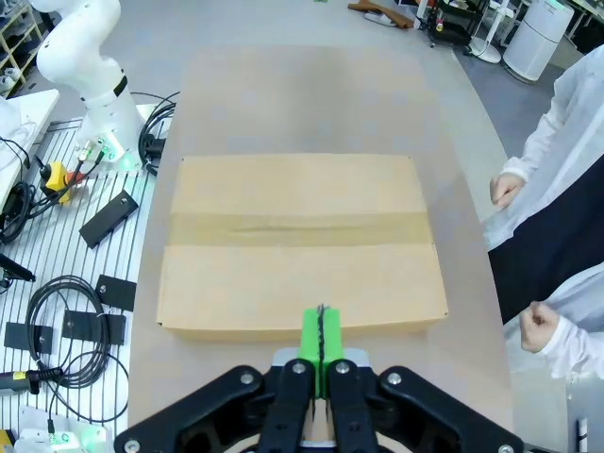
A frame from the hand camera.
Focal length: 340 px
Input: For the log: distance between the surface at (228, 360) and the surface at (477, 170)? Roughly is fine. Reply in plain English.
Output: Roughly 1836 mm.
Input: What distance is the surface at (280, 183) from the camera at? Roughly is fine. Reply in plain English.
Output: Depth: 465 mm.
Input: Find the depth of the surface at (108, 116). Roughly is fine. Reply in plain English.
Output: 650 mm from the camera.
Input: Given the surface at (228, 360) and the surface at (513, 32), return the one closer to the camera. Reply in plain English.
Output: That's the surface at (228, 360).
Input: The surface at (332, 250): more than 200 mm from the lens or not?
Output: yes
Input: camera distance: the surface at (477, 170) less than the surface at (339, 225)?
Output: no
Input: How far would I have to move to get from the surface at (513, 32) to the surface at (280, 183) in a straight line? Roughly is fine. Reply in plain English.
Output: Around 3431 mm.
